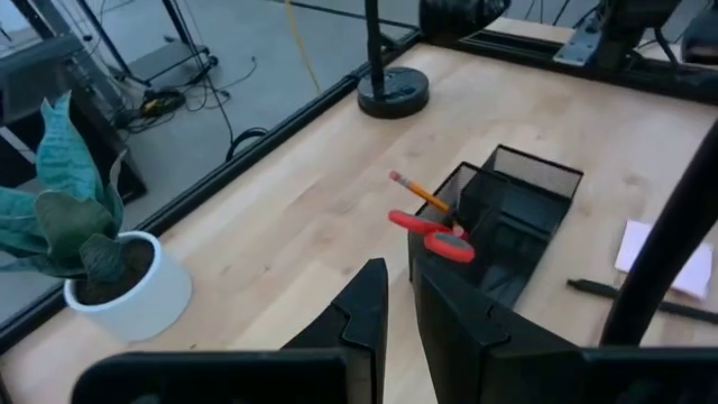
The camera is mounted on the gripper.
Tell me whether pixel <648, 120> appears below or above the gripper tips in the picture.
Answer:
above
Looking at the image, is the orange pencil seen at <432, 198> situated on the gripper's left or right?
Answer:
right
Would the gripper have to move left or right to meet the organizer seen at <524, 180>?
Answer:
right
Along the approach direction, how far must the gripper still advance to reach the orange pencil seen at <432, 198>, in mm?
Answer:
225
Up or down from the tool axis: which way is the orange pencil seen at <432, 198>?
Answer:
down
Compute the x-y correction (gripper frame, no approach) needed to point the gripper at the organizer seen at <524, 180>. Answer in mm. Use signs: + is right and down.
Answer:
[198, 73]
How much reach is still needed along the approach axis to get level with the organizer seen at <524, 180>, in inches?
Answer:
13.9
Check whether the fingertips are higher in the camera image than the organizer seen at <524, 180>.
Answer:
no
